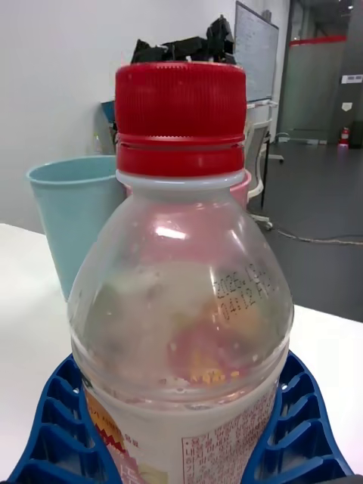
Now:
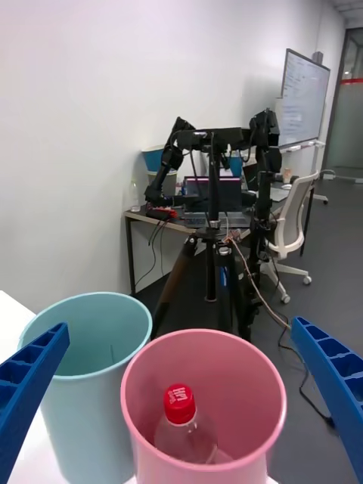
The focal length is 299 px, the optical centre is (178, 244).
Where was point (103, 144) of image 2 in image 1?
[62, 93]
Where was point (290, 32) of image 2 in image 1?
out of view
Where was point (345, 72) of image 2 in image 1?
[294, 34]
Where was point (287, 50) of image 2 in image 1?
[237, 3]
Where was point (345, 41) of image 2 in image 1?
[292, 2]
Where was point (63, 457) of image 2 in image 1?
[73, 283]
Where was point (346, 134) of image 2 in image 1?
[297, 97]
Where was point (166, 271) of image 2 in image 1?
hidden
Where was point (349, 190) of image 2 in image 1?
[302, 150]
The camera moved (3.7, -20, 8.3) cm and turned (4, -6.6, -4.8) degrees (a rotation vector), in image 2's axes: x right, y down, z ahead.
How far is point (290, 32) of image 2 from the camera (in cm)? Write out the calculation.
In image 1: out of view, so can't triangulate
Depth ~ 331.6 cm
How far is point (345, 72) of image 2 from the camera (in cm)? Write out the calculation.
In image 1: (294, 34)
Lens distortion: too large to triangulate
Depth ~ 549.5 cm
